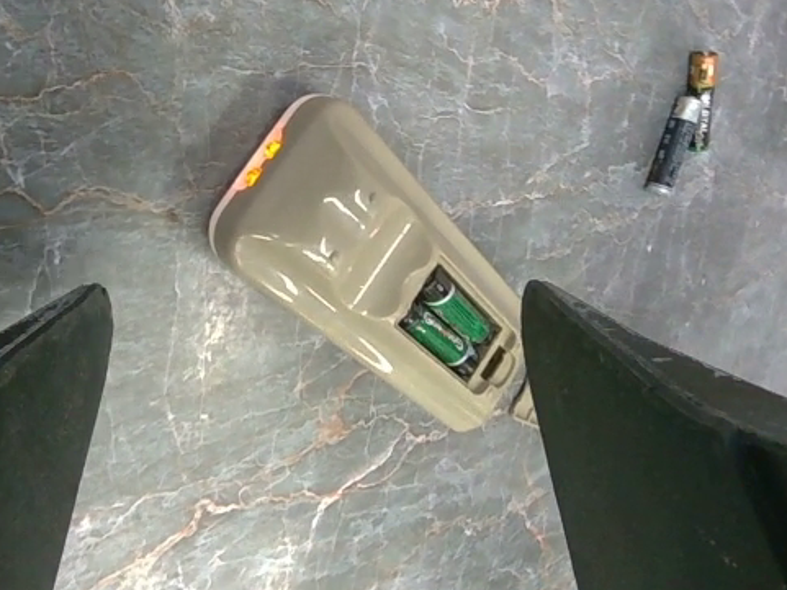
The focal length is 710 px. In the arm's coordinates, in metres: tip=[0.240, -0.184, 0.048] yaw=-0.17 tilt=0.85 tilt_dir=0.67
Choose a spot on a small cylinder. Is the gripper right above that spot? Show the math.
Small cylinder: pixel (681, 126)
Going straight down, the gripper lands at: (260, 273)
Gap right in the picture: about 0.212 m
Gap up in the picture: about 0.011 m
Picture right, in the arm's axes = (cos(yaw), sin(yaw)) = (cos(-0.17), sin(-0.17)) = (0.986, -0.169)
Picture up, in the arm's axes = (-sin(yaw), cos(yaw)) = (0.169, 0.986)
Move = gap right * picture right + gap up * picture up = 0.212 * (0.986, -0.169) + 0.011 * (0.169, 0.986) = (0.211, -0.025) m
Goal = tip + move = (0.240, -0.184) + (0.211, -0.025) = (0.451, -0.209) m
Distance to move = sqrt(0.211^2 + (-0.025)^2) = 0.212 m
Lined up (within 0.02 m)? 0.212 >= 0.02, so no
